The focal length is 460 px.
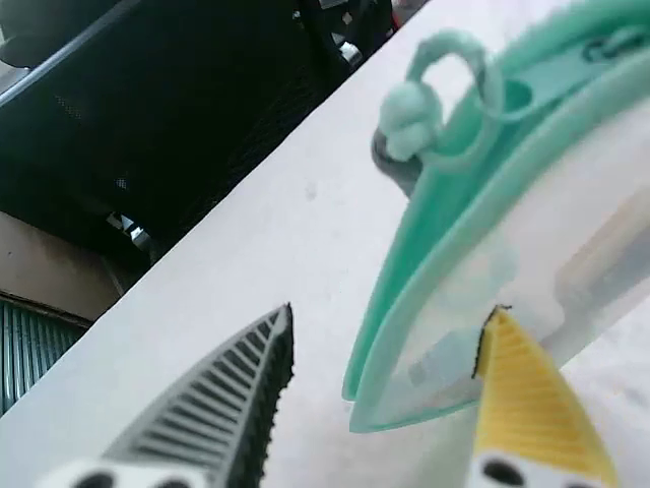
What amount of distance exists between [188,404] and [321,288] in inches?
11.42

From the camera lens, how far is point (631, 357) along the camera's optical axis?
237 millimetres

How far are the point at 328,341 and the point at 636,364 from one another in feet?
0.642

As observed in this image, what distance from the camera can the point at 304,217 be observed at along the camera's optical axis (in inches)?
17.74

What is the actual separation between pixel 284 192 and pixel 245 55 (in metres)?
0.388

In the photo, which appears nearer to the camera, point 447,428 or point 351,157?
point 447,428

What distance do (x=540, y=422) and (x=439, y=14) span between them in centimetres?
52.4

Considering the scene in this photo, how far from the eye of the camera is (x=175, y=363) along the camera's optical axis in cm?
43.6

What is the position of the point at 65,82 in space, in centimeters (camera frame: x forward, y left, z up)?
(64.2, 36.5, 22.1)

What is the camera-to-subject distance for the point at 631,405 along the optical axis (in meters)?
0.226

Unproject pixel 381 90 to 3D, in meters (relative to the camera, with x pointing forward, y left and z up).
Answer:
(0.495, -0.059, 0.162)

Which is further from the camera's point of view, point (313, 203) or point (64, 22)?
point (64, 22)

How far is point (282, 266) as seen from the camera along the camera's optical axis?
42.8cm

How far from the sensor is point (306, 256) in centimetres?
41.7

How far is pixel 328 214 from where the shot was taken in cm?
43.3

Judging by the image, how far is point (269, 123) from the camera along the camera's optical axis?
86.5 centimetres
